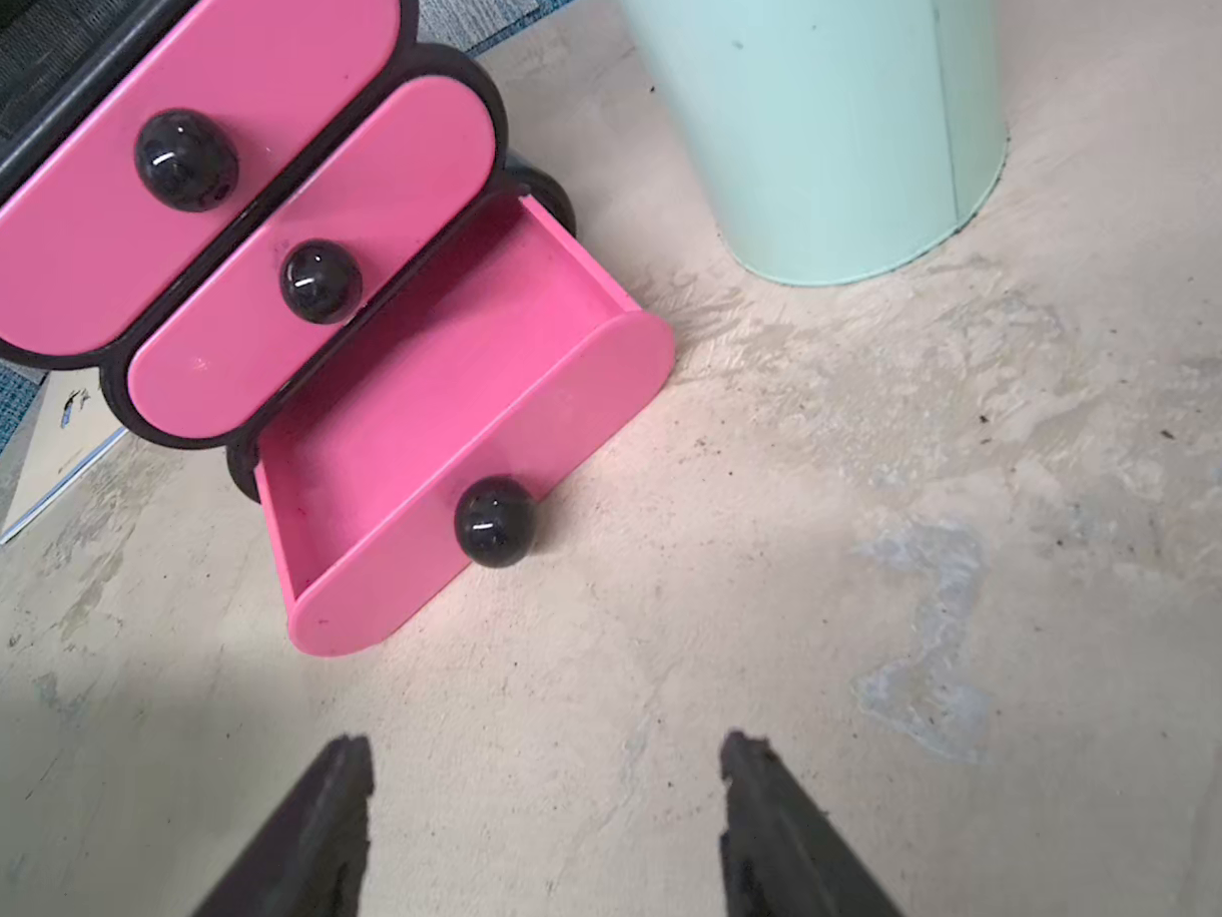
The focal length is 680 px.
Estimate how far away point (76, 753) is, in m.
0.356
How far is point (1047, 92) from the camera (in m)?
0.245
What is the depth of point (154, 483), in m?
0.470
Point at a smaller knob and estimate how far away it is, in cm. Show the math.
Location: (318, 272)
Opposite edges: (280, 282), (361, 282)
Size in the image = 361 - 280 = 81 px
Physical size ~ 2.9 cm
Depth = focal length * physical size / size in the image = 680 * 2.9 / 81 = 24.3 cm
